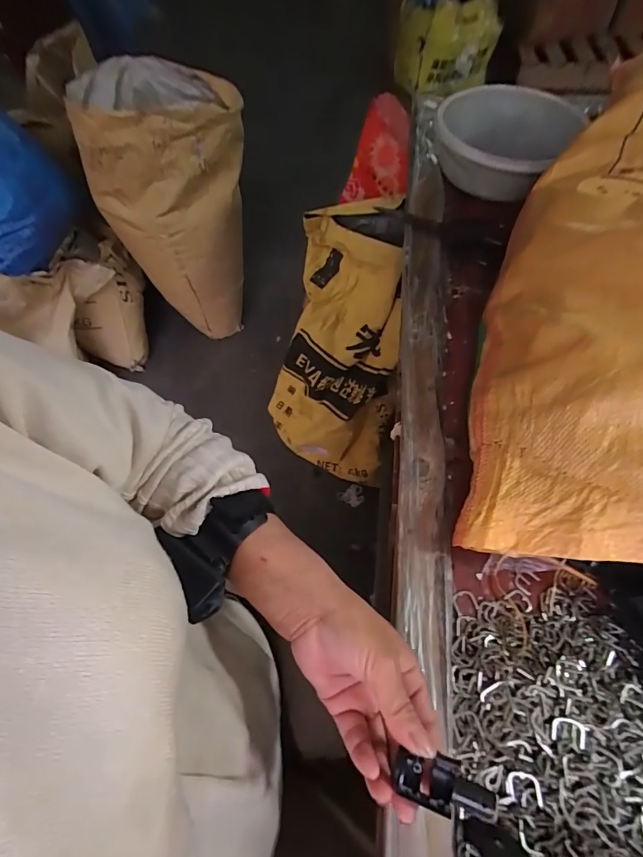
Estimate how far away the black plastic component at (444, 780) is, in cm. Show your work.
Opposite edges: (390, 763), (496, 809)
Actual size ≈ 6.5 cm
Size in the image = sqrt((496 - 390)^2 + (809 - 763)^2) = 116 px
Focal length ≈ 420 px
Depth = focal length * actual size / size in the image = 420 * 6.5 / 116 = 23.5 cm
